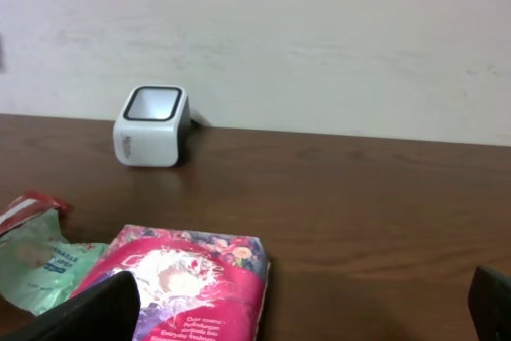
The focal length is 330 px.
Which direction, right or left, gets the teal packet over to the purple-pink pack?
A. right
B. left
A. right
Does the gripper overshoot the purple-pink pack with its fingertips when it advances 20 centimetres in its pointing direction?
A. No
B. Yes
B. Yes
